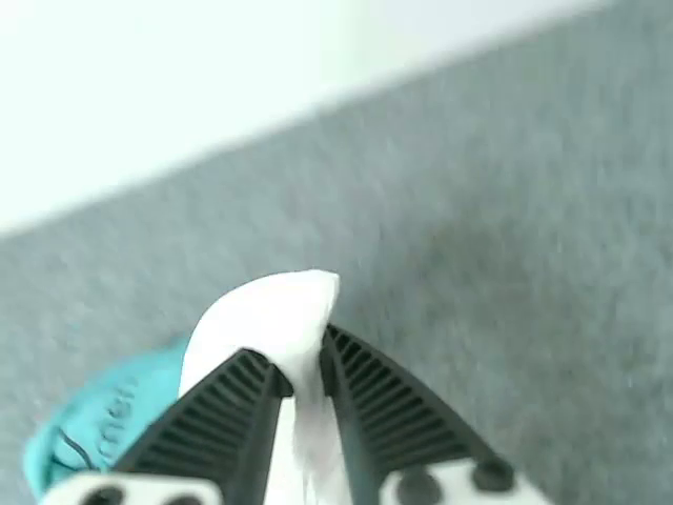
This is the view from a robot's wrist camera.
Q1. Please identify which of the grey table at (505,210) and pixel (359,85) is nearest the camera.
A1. the grey table at (505,210)

